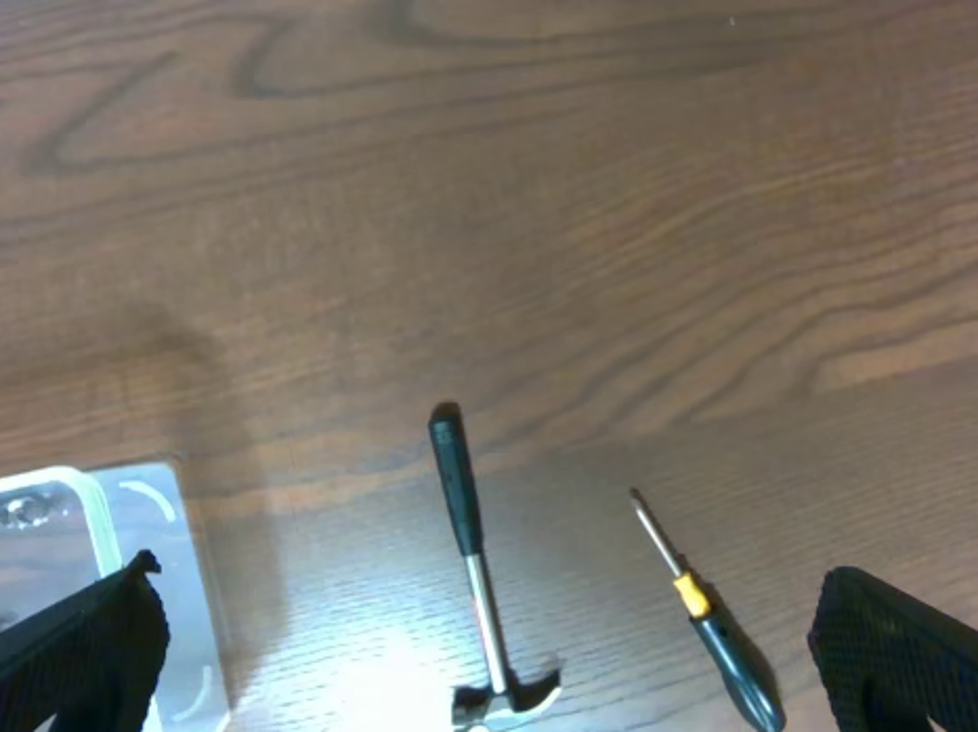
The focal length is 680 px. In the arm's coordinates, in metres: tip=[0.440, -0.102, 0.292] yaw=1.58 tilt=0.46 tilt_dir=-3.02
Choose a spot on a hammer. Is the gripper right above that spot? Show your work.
Hammer: at (496, 705)
Where the gripper would land: (513, 449)
Offset right in the image: about -0.009 m
Offset up in the image: about -0.148 m
Image right, in the arm's axes = (cos(yaw), sin(yaw)) = (cos(1.58), sin(1.58)) = (-0.009, 1.000)
Image up, in the arm's axes = (-sin(yaw), cos(yaw)) = (-1.000, -0.009)
Move = offset right * image right + offset up * image up = -0.009 * (-0.009, 1.000) + (-0.148) * (-1.000, -0.009) = (0.148, -0.008) m
Goal = tip + move = (0.440, -0.102) + (0.148, -0.008) = (0.588, -0.110) m
Length of the move = sqrt(0.148^2 + (-0.008)^2) = 0.148 m
Lined up (within 0.02 m)? 0.148 >= 0.02, so no
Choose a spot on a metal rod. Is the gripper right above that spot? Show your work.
Metal rod: at (485, 611)
Where the gripper would land: (513, 449)
Offset right in the image: about -0.016 m
Offset up in the image: about -0.094 m
Image right, in the arm's axes = (cos(yaw), sin(yaw)) = (cos(1.58), sin(1.58)) = (-0.009, 1.000)
Image up, in the arm's axes = (-sin(yaw), cos(yaw)) = (-1.000, -0.009)
Move = offset right * image right + offset up * image up = -0.016 * (-0.009, 1.000) + (-0.094) * (-1.000, -0.009) = (0.094, -0.015) m
Goal = tip + move = (0.440, -0.102) + (0.094, -0.015) = (0.534, -0.117) m
Length of the move = sqrt(0.094^2 + (-0.015)^2) = 0.095 m
Lined up (within 0.02 m)? 0.095 >= 0.02, so no
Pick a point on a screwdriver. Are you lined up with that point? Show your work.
Screwdriver: at (725, 640)
Where the gripper would land: (513, 449)
Offset right in the image: about 0.119 m
Offset up in the image: about -0.105 m
Image right, in the arm's axes = (cos(yaw), sin(yaw)) = (cos(1.58), sin(1.58)) = (-0.009, 1.000)
Image up, in the arm's axes = (-sin(yaw), cos(yaw)) = (-1.000, -0.009)
Move = offset right * image right + offset up * image up = 0.119 * (-0.009, 1.000) + (-0.105) * (-1.000, -0.009) = (0.104, 0.120) m
Goal = tip + move = (0.440, -0.102) + (0.104, 0.120) = (0.544, 0.018) m
Length of the move = sqrt(0.104^2 + 0.120^2) = 0.159 m
Lined up (within 0.02 m)? 0.159 >= 0.02, so no
